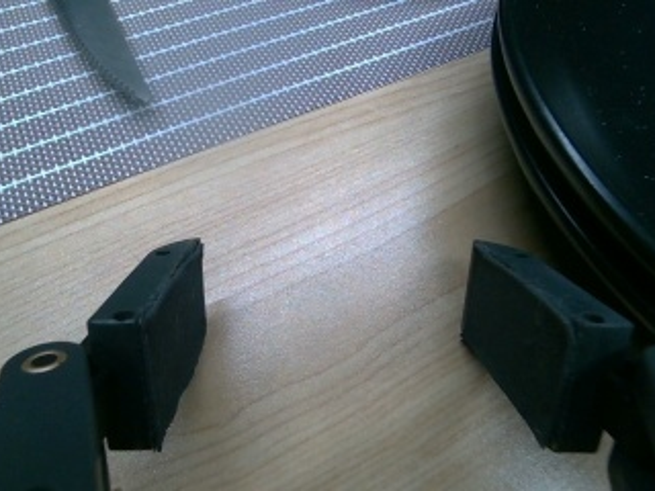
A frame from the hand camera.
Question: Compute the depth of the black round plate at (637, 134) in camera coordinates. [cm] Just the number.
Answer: 11.5

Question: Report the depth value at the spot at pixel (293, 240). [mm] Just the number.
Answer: 118

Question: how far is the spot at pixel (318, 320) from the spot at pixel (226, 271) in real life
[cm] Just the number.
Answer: 2.7

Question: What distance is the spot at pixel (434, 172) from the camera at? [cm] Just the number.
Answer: 13.3

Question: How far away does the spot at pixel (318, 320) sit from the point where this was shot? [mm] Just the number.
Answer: 107

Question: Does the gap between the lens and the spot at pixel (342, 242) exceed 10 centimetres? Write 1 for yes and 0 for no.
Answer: 1

